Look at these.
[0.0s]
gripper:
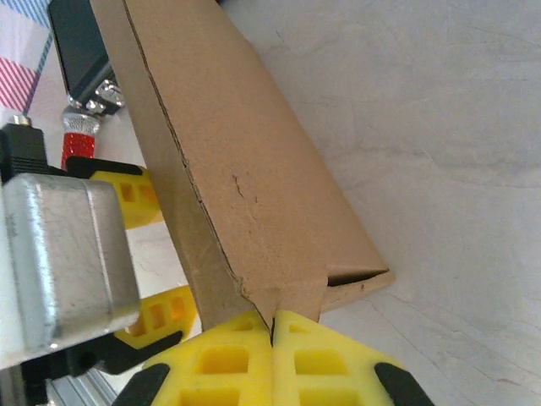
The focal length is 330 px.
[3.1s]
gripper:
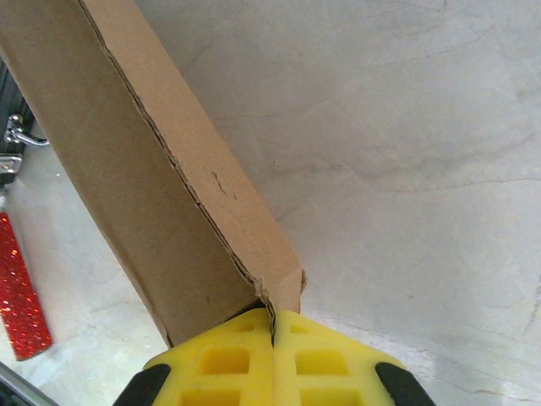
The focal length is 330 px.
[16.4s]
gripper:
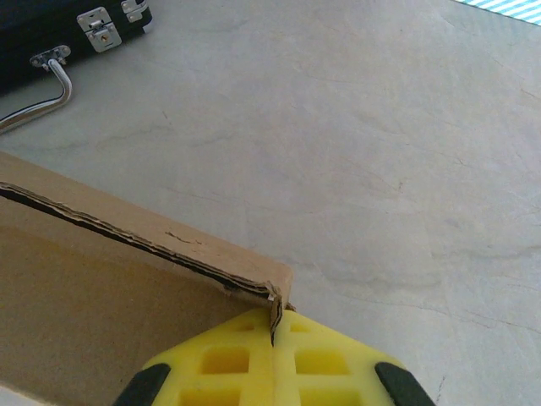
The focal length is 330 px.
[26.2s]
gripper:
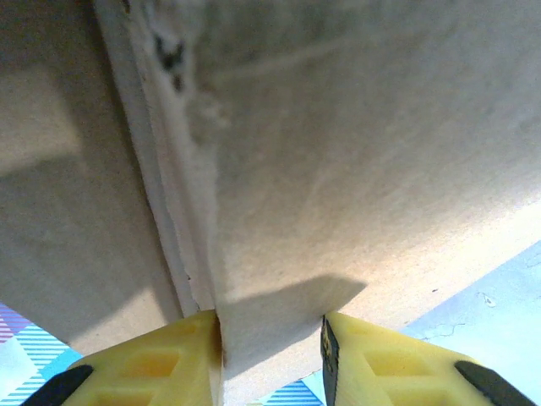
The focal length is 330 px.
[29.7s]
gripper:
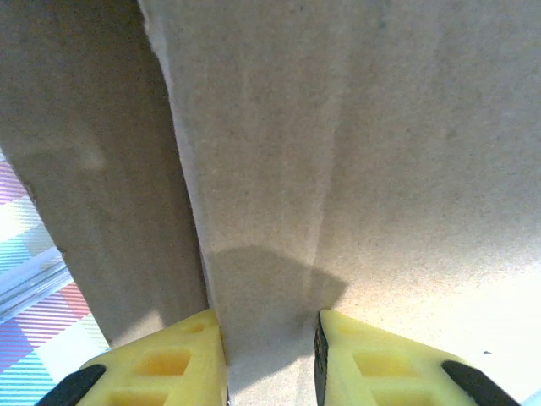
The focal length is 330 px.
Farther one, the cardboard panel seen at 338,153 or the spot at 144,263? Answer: the spot at 144,263
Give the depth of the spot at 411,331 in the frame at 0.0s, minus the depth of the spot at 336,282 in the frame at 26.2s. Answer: 6.2 inches
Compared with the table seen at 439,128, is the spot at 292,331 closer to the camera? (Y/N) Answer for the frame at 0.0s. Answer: Y
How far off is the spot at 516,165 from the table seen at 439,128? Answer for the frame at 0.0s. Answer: 2.2 inches
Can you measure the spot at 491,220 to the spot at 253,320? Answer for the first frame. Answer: 8.3 inches
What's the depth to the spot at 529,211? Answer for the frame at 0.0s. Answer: 8.4 inches
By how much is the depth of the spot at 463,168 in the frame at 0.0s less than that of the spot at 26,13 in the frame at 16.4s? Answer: 1.4 inches
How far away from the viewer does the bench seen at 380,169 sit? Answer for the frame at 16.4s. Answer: 11.6 inches
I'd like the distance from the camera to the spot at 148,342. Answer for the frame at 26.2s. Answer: 2.9 inches
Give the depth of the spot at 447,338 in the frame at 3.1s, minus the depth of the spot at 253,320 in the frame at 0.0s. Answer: 4.7 inches
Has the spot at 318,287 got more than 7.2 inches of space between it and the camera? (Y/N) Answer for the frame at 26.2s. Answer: N
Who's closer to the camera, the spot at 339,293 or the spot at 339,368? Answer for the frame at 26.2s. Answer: the spot at 339,368
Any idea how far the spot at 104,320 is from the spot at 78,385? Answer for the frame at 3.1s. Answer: 5.0 inches
